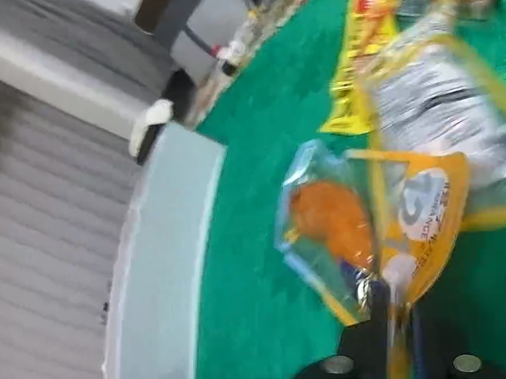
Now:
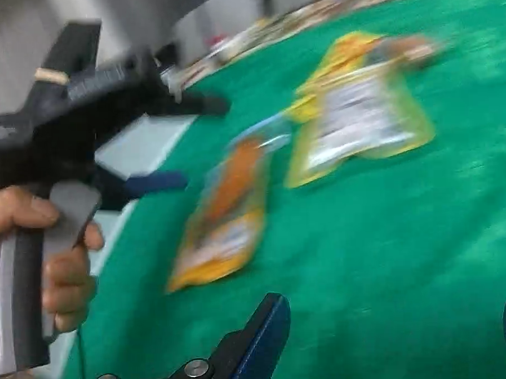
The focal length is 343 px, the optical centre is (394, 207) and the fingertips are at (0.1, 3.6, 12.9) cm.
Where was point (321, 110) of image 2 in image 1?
[383, 120]
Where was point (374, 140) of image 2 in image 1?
[488, 171]
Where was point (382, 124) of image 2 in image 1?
[488, 137]
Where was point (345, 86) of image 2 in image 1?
[401, 74]
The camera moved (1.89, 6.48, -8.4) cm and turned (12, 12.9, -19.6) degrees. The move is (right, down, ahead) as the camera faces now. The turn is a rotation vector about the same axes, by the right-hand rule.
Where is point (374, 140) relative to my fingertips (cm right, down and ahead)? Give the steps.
Match in image 1: (488, 171)
Lens distortion: small
Without the rotation = (488, 171) rotated by (-12, -12.9, 19.6) degrees = (404, 262)
Disparity in y = 262 - 140 = 122 px
Pixels from centre = 262 - 207 = 55 px
Depth = (focal length × move down - pixels from centre × move ahead) / disparity = (343 × 6.48 - 55 × (-8.4)) / 122 = (2222.64 - (-462)) / 122 = 2684.64 / 122 = 22.0 cm
Right of the camera = (x - centre x) × depth / focal length = (374 - 394) × 22.0 / 343 = -1.3 cm
Down from the camera = (y - centre y) × depth / focal length = (140 - 207) × 22.0 / 343 = -4.3 cm
From the fingertips = (right, down, depth) - fingertips = (-1.3, -4.3, 22.0) - (0.1, 3.6, 12.9) = (-1.4, -7.9, 9.1) cm
Would closing now pinch that exact spot? no
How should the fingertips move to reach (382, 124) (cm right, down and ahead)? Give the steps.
Match in image 1: (488, 137)
Lens distortion: small
Without the rotation = (488, 137) rotated by (-12, -12.9, 19.6) degrees = (414, 231)
Disparity in y = 231 - 124 = 107 px
Pixels from centre = 231 - 207 = 24 px
Depth = (focal length × move down - pixels from centre × move ahead) / disparity = (343 × 6.48 - 24 × (-8.4)) / 107 = (2222.64 - (-201.6)) / 107 = 2424.24 / 107 = 22.7 cm
Right of the camera = (x - centre x) × depth / focal length = (382 - 394) × 22.7 / 343 = -0.8 cm
Down from the camera = (y - centre y) × depth / focal length = (124 - 207) × 22.7 / 343 = -5.5 cm
From the fingertips = (right, down, depth) - fingertips = (-0.8, -5.5, 22.7) - (0.1, 3.6, 12.9) = (-0.9, -9.1, 9.8) cm
Would closing now pinch that exact spot? no
